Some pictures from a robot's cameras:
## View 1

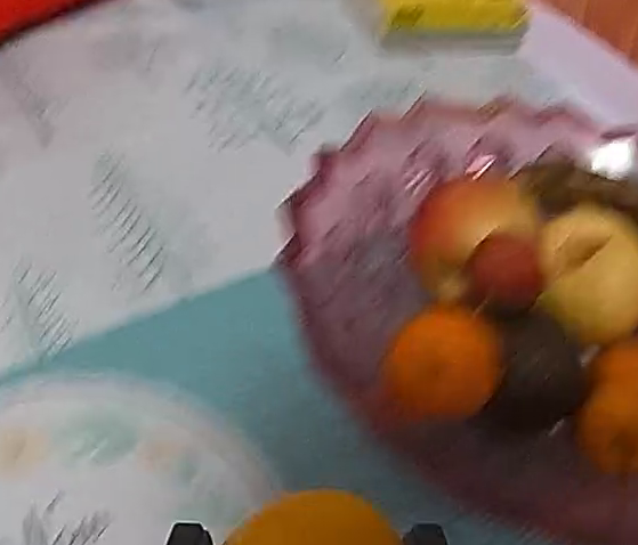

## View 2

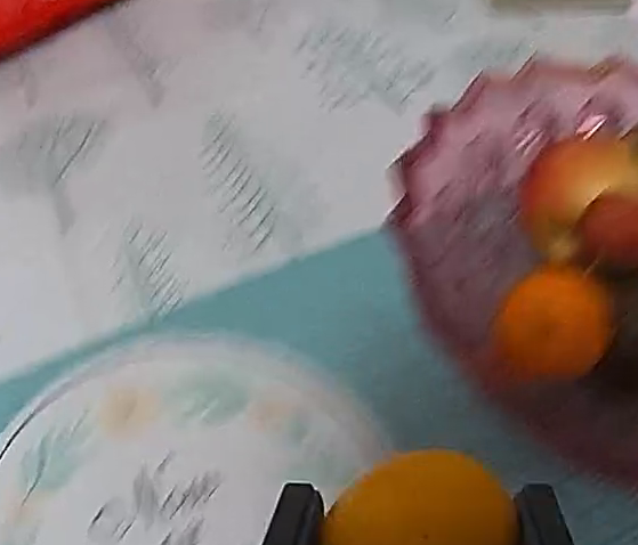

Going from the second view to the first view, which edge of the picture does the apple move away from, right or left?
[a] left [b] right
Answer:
[b] right
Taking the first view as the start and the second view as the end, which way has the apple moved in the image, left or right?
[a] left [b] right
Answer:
[b] right
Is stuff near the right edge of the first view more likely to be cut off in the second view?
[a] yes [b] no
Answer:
[a] yes
